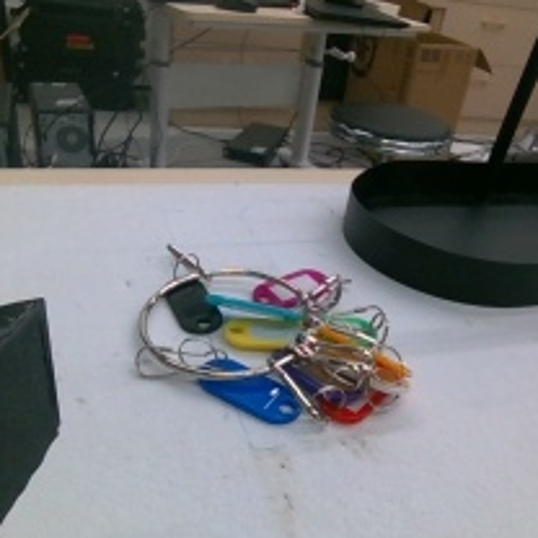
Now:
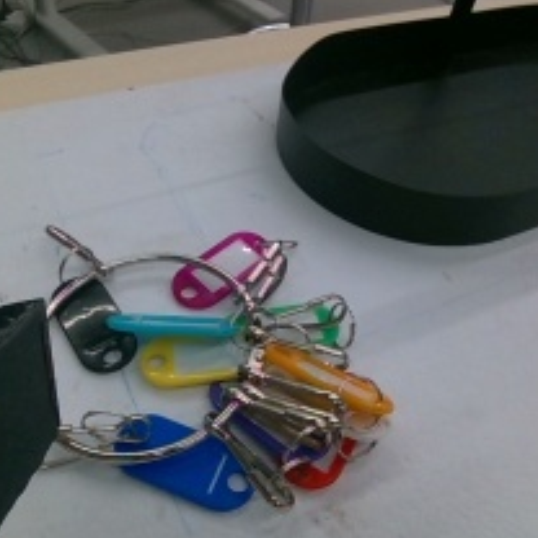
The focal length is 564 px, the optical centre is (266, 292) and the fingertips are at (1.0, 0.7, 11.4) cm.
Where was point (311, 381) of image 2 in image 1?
[351, 346]
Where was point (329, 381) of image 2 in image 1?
[365, 347]
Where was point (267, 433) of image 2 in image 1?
[314, 380]
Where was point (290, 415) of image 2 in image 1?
[333, 361]
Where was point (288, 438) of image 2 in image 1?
[329, 383]
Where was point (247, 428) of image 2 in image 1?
[299, 377]
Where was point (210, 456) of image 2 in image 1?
[269, 388]
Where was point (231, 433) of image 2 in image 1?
[286, 373]
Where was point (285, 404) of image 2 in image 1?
[330, 357]
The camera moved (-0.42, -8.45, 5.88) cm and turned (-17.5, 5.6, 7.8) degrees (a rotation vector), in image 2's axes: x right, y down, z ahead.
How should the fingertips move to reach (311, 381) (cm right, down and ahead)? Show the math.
In image 1: (351, 346)
Lens distortion: small
Corrected for the turn = (351, 346) rotated by (17.5, -5.6, -7.8) degrees = (291, 164)
Parallax in y = 164 − 381 = -217 px
Pixels from centre = 164 − 292 = -128 px
Depth = (focal length × move down − pixels from centre × move ahead) / parallax = (564 × (-8.45) − (-128) × 5.88) / (-217) = (-4765.8 − (-752.64)) / (-217) = -4013.16 / (-217) = 18.5 cm
Right of the camera = (x − centre x) × depth / focal length = (311 − 266) × 18.5 / 564 = 1.5 cm
Down from the camera = (y − centre y) × depth / focal length = (381 − 292) × 18.5 / 564 = 2.9 cm
From the fingertips = (right, down, depth) − fingertips = (1.5, 2.9, 18.5) − (1.0, 0.7, 11.4) = (0.5, 2.2, 7.1) cm
Would the fingertips close on that exact spot? no
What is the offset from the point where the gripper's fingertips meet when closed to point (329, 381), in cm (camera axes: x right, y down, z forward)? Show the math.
In image 1: (365, 347)
Lens distortion: small
Corrected for the turn = (365, 347) rotated by (17.5, -5.6, -7.8) degrees = (305, 163)
Parallax in y = 163 − 381 = -218 px
Pixels from centre = 163 − 292 = -129 px
Depth = (focal length × move down − pixels from centre × move ahead) / parallax = (564 × (-8.45) − (-129) × 5.88) / (-218) = (-4765.8 − (-758.52)) / (-218) = -4007.28 / (-218) = 18.4 cm
Right of the camera = (x − centre x) × depth / focal length = (329 − 266) × 18.4 / 564 = 2.1 cm
Down from the camera = (y − centre y) × depth / focal length = (381 − 292) × 18.4 / 564 = 2.9 cm
From the fingertips = (right, down, depth) − fingertips = (2.1, 2.9, 18.4) − (1.0, 0.7, 11.4) = (1.1, 2.2, 7.0) cm
Would the fingertips close on that exact spot? no
